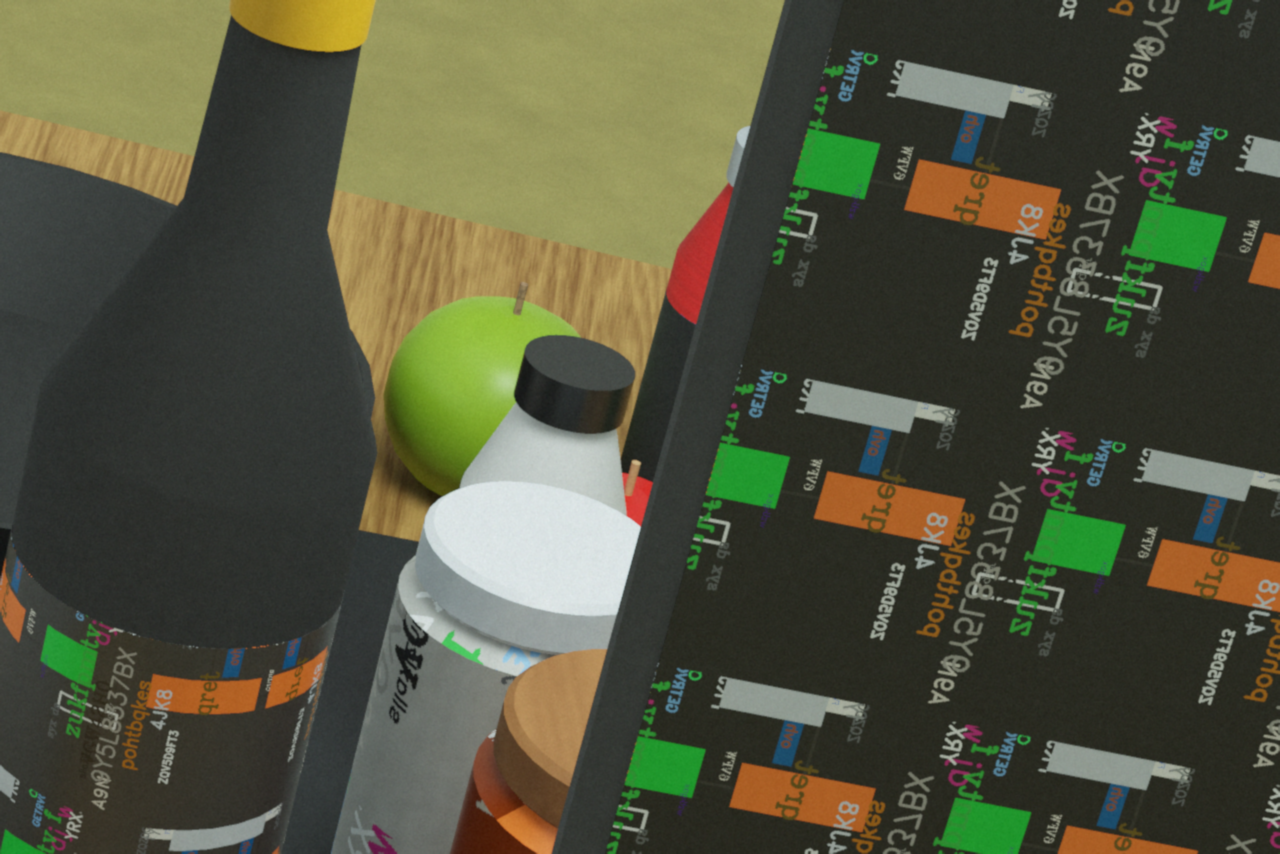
**Need the farther of the surface at x=439, y=482 and the surface at x=576, y=25 from the camera.**
The surface at x=576, y=25.

**Need the farther of the surface at x=483, y=432 and the surface at x=206, y=525 from the camera.**
The surface at x=483, y=432.

**Need the farther of the surface at x=57, y=12 and the surface at x=542, y=596 from the camera.**
The surface at x=57, y=12.

**If I'm looking through this camera, how far away is the surface at x=579, y=672?**
1.07 metres.

